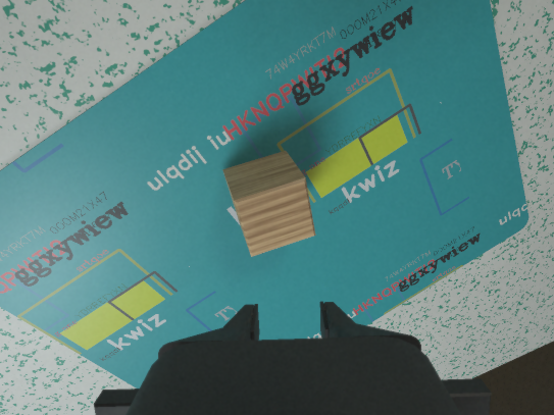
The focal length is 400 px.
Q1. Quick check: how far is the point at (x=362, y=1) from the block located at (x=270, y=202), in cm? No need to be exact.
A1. 11 cm

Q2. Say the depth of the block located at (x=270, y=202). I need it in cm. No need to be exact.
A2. 19 cm

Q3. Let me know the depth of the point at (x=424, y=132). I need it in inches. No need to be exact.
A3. 9 in

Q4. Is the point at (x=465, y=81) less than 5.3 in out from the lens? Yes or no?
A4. no

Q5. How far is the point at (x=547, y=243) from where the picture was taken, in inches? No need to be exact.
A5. 13 in

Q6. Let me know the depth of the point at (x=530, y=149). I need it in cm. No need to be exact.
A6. 27 cm

